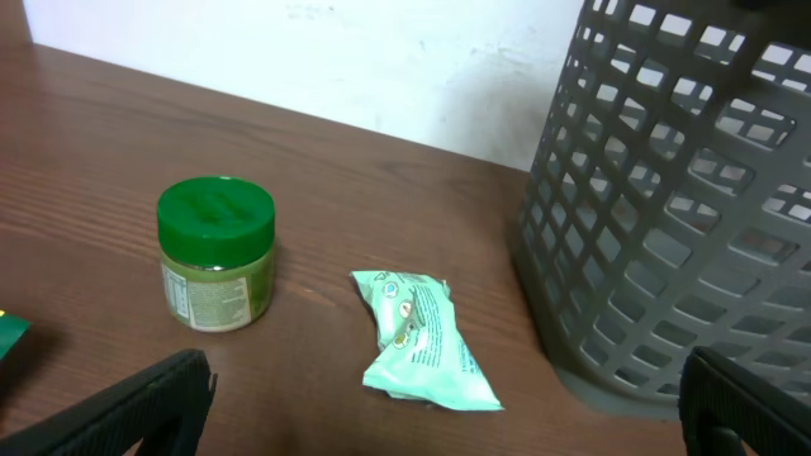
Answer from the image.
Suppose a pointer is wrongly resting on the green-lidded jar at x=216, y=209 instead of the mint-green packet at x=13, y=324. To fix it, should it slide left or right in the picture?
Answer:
left
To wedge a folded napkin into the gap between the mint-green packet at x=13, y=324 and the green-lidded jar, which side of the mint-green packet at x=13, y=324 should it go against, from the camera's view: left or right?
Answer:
right
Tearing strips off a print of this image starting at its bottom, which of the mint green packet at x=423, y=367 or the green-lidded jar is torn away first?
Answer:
the mint green packet
